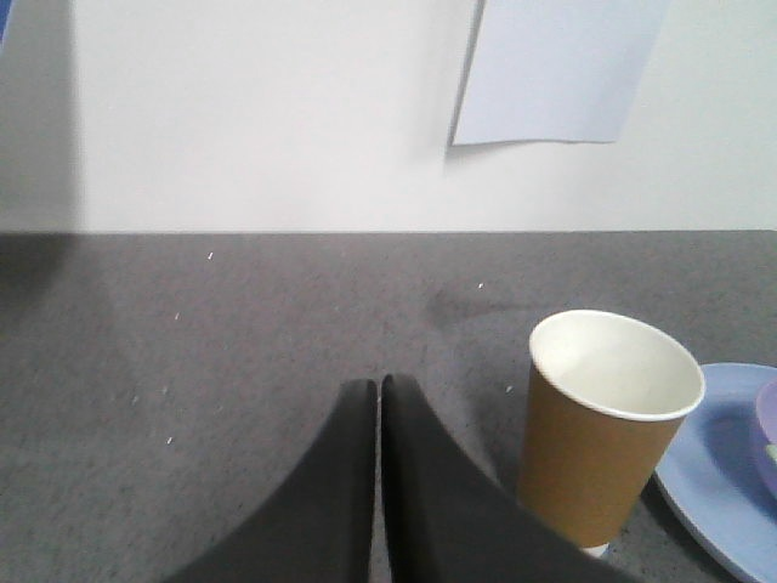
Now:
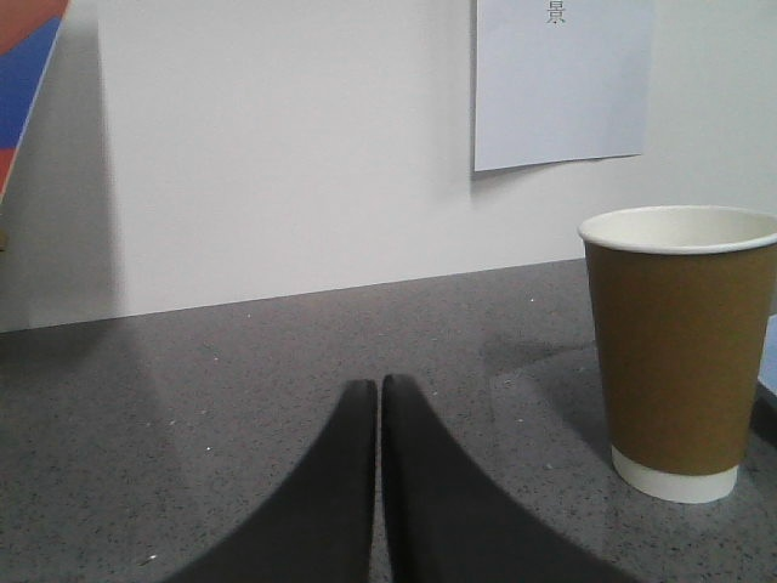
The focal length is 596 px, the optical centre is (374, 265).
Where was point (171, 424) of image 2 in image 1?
[136, 401]
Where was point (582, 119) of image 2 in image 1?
[567, 102]
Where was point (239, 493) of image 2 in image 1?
[199, 502]
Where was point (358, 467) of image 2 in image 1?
on the gripper
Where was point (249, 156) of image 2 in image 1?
[223, 89]
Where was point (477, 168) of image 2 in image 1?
[456, 141]
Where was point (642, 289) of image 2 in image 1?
[569, 419]
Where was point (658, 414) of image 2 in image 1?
[558, 500]
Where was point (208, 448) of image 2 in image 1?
[170, 440]
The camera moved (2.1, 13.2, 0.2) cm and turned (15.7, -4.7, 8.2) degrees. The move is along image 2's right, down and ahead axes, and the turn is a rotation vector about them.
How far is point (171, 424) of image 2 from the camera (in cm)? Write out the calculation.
Same point in image 1: (136, 401)
Lens distortion: small
Corrected for the turn = (136, 401) rotated by (-15.7, 4.7, -8.2) degrees = (203, 615)
Parallax in y = 615 - 424 = 191 px
Pixels from centre = 615 - 265 = 350 px
Depth = (focal length * move down - pixels from centre * move ahead) / parallax = (596 * 13.2 - 350 * 0.2) / 191 = (7867.2 - 70) / 191 = 7797.2 / 191 = 40.8 cm
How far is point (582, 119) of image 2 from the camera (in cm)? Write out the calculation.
Same point in image 1: (567, 102)
Lens distortion: small
Corrected for the turn = (567, 102) rotated by (-15.7, 4.7, -8.2) degrees = (600, 238)
Parallax in y = 238 - 119 = 119 px
Pixels from centre = 238 - 265 = -27 px
Depth = (focal length * move down - pixels from centre * move ahead) / parallax = (596 * 13.2 - (-27) * 0.2) / 119 = (7867.2 - (-5.4)) / 119 = 7872.6 / 119 = 66.2 cm
